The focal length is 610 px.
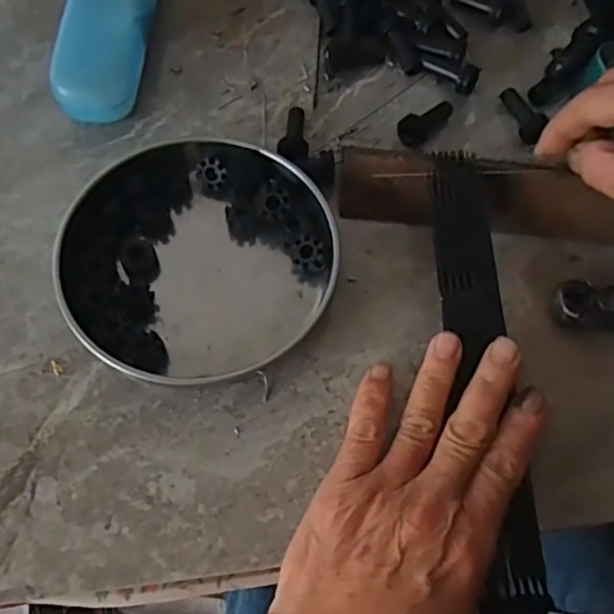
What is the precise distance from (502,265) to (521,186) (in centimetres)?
4.5

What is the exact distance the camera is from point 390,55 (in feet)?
1.325

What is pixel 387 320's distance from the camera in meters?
0.328

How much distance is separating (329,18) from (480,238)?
7.71 inches

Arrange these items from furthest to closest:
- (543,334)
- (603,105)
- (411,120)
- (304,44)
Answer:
(304,44), (411,120), (543,334), (603,105)

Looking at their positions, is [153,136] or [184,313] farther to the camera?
[153,136]

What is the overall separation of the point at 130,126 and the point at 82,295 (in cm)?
12.5

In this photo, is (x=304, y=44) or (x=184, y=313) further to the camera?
(x=304, y=44)

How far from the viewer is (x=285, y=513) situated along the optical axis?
286 mm

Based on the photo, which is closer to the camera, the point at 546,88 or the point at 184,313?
the point at 184,313

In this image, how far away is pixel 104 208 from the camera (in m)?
0.322

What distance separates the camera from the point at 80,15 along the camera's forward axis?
0.363 metres

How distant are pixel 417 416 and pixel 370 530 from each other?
0.057 metres

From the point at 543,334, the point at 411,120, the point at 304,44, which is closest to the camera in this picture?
the point at 543,334

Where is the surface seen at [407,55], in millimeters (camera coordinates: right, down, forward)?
(66, -165, 401)

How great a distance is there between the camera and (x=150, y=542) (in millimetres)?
278

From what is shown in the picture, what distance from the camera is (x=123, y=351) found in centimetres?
30.0

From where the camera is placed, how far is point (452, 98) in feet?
1.295

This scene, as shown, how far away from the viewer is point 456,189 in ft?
1.085

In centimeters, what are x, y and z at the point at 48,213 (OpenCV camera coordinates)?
(-14.8, -5.3, 34.9)

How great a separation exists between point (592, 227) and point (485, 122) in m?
0.096

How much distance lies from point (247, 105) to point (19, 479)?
0.250m

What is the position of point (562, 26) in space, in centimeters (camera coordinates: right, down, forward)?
(18.0, -19.7, 43.0)
